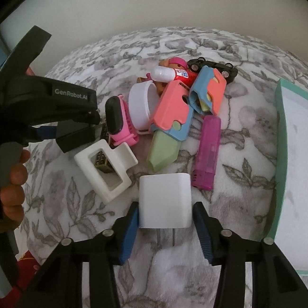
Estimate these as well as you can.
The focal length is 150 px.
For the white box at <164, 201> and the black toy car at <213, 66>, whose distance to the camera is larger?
black toy car
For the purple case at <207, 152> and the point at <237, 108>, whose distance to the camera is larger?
point at <237, 108>
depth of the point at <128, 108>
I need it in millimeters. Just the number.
148
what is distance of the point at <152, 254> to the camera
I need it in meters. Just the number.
0.107
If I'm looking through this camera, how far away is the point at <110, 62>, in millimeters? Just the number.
292
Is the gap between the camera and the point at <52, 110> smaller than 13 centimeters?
Yes.
